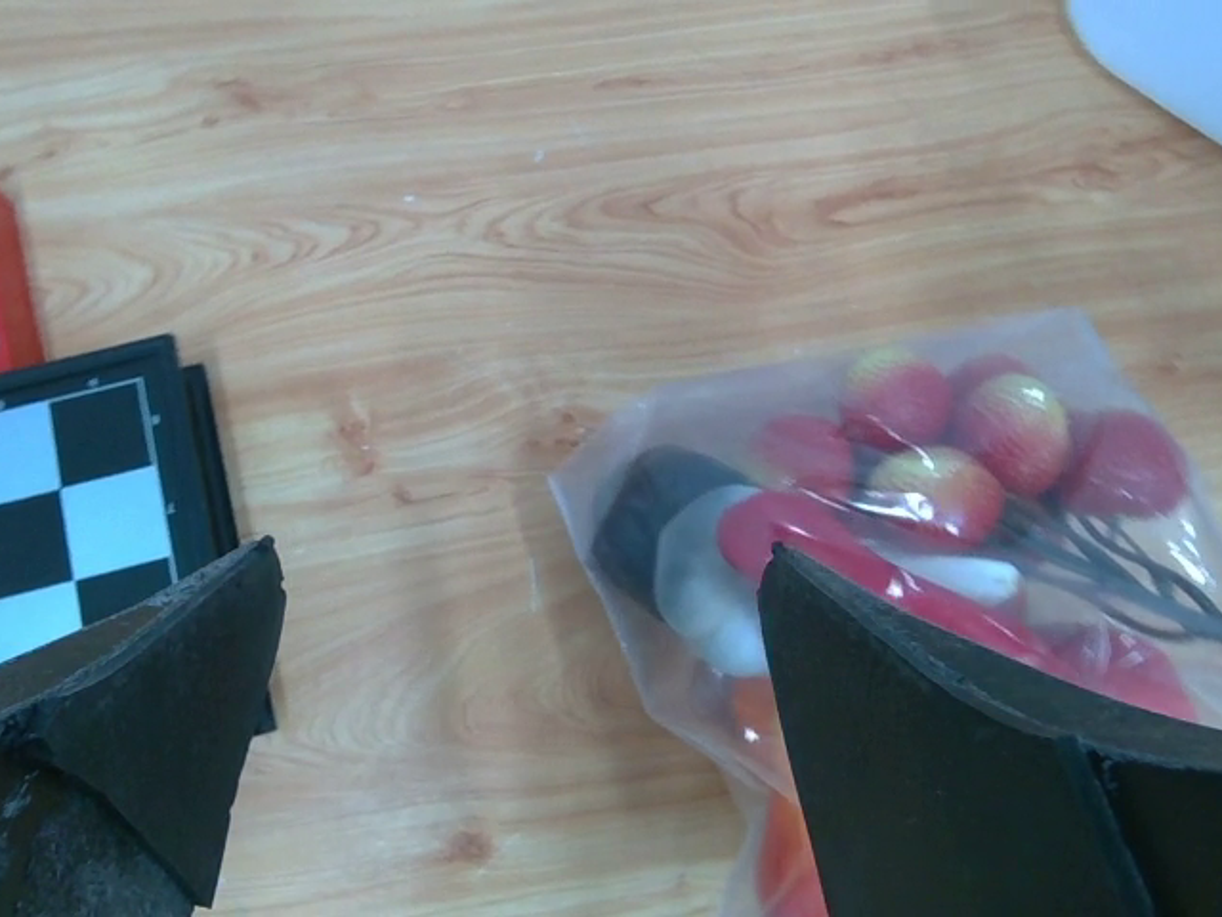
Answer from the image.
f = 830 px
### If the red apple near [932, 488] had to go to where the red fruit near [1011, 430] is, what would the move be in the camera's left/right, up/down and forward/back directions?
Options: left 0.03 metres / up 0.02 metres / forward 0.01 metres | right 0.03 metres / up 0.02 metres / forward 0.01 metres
right 0.03 metres / up 0.02 metres / forward 0.01 metres

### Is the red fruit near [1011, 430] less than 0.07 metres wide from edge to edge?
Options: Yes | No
Yes

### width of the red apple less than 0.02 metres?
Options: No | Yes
No

